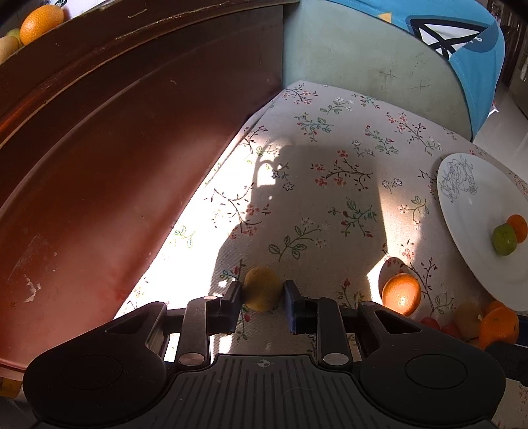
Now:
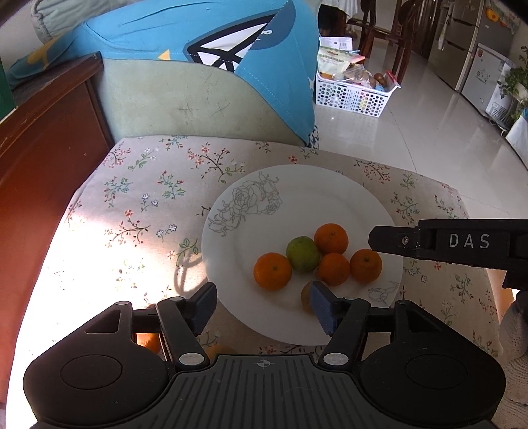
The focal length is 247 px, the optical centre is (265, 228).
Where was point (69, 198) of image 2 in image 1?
[244, 120]
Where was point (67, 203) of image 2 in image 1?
[241, 124]
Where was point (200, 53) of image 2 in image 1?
[421, 30]
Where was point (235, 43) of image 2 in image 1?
[452, 35]
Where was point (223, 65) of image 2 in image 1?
[439, 49]
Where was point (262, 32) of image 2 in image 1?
[475, 37]
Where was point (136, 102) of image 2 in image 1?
[333, 48]
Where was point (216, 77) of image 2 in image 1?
[427, 57]
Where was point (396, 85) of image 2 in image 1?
[494, 107]
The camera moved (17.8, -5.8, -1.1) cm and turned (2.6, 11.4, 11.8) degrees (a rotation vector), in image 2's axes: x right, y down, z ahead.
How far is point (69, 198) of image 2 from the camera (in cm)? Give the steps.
Same point in image 1: (244, 120)
Lens distortion: too large to triangulate
Depth ~ 26.7 cm
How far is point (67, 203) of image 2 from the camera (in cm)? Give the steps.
Same point in image 1: (241, 124)
Lens distortion: too large to triangulate
Depth ~ 26.4 cm
